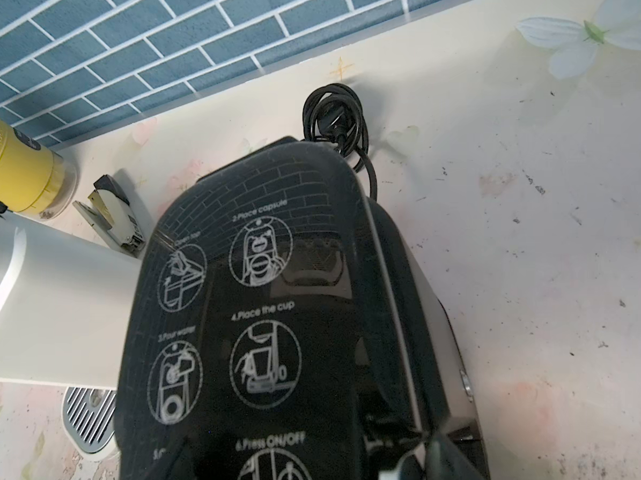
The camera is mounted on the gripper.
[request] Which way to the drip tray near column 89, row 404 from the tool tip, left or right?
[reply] For the drip tray near column 89, row 404, it's left.
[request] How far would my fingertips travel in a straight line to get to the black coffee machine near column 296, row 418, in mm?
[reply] It's 14 mm.
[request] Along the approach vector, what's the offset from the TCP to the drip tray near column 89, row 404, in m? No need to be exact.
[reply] Still 0.23 m.
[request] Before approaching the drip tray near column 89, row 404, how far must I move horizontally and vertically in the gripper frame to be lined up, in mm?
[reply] Go 241 mm to the left and 246 mm down.
